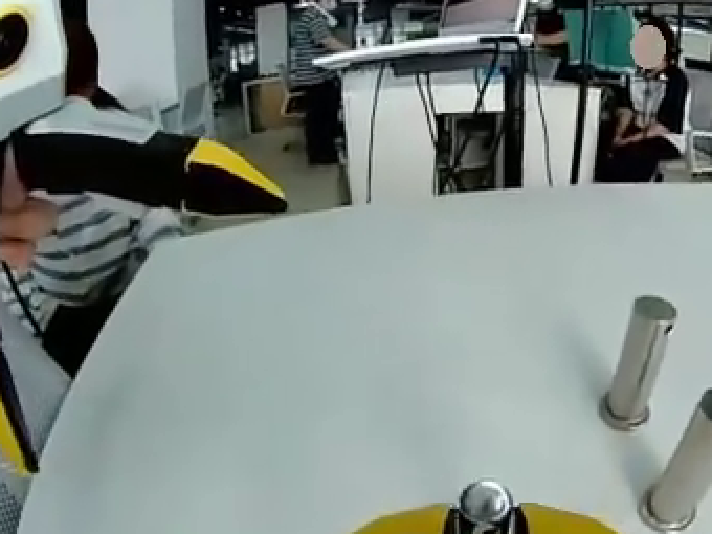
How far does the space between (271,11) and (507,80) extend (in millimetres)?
4459

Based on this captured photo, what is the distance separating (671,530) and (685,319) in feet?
0.55

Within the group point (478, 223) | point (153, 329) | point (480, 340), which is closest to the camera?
point (480, 340)

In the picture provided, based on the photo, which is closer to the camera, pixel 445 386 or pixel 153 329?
pixel 445 386

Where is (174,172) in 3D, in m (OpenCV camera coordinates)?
(-0.076, -0.039, 0.169)

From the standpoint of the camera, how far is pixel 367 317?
0.28 m

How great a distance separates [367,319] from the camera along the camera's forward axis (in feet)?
0.92

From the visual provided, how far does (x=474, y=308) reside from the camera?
0.906ft

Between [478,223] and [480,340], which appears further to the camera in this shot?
[478,223]

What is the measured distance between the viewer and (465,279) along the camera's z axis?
1.013ft

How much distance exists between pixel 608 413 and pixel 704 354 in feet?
0.30

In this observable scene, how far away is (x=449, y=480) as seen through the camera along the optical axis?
16.6 centimetres

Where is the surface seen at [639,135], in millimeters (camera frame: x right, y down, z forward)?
(1376, -713, 1834)

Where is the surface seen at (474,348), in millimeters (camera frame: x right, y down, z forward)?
(66, 46, 241)

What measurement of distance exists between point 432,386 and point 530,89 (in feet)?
6.16

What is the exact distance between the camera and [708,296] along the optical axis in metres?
0.25

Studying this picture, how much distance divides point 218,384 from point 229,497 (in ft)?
0.26

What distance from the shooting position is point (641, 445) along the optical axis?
159 mm

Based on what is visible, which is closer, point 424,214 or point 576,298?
point 576,298

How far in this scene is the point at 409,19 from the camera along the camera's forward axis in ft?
13.50

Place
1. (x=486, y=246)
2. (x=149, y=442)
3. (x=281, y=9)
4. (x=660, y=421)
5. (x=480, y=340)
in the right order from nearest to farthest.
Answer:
1. (x=660, y=421)
2. (x=149, y=442)
3. (x=480, y=340)
4. (x=486, y=246)
5. (x=281, y=9)

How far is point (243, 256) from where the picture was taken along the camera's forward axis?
15.37 inches

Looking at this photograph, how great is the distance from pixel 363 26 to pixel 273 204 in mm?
4679
